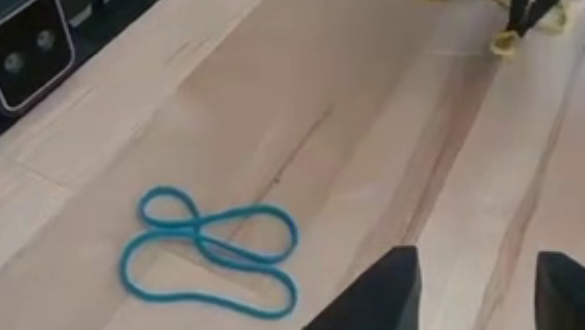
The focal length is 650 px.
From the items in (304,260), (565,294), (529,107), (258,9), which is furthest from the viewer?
(258,9)

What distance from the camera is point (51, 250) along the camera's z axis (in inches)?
11.17

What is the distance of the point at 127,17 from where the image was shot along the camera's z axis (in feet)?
1.21

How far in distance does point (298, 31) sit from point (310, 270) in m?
0.15

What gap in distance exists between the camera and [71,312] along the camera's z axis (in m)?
0.27

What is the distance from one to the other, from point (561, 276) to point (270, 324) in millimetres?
195

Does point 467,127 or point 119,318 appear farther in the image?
point 467,127

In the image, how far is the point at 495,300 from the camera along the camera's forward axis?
0.28 m

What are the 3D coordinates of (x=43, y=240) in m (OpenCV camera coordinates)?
(-0.098, 0.030, 0.286)

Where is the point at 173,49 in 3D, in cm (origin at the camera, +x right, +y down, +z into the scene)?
(-5.9, -6.0, 35.7)

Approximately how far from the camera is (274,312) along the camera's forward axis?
274mm

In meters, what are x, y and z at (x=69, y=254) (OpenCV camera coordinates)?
(-0.087, 0.036, 0.283)

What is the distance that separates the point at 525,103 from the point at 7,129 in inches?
10.31

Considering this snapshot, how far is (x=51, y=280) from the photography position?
0.906 feet

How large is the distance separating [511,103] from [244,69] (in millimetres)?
150

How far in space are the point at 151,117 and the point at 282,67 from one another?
0.07 metres

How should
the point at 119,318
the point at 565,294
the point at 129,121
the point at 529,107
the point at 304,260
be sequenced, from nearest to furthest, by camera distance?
the point at 565,294, the point at 119,318, the point at 304,260, the point at 129,121, the point at 529,107

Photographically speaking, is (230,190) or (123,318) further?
(230,190)

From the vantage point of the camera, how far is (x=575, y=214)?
0.32 metres

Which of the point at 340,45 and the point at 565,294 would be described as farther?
the point at 340,45

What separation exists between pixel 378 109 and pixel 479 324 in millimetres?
126

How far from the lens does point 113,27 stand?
0.36 meters

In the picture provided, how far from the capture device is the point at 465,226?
1.004 ft
